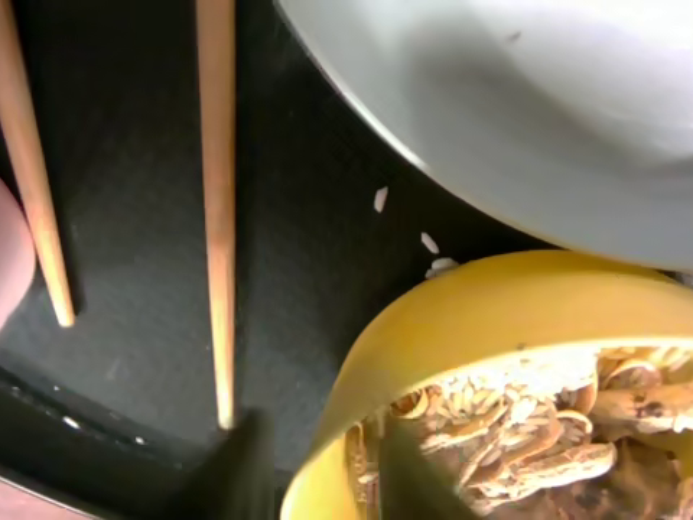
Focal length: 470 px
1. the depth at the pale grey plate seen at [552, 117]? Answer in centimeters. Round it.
10 centimeters
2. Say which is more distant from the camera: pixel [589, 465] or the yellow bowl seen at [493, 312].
pixel [589, 465]
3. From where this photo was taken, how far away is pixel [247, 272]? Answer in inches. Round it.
5 inches
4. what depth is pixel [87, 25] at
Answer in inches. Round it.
4 inches
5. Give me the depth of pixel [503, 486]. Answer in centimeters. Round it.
12 centimeters
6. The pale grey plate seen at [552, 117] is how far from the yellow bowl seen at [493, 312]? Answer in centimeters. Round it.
4 centimeters
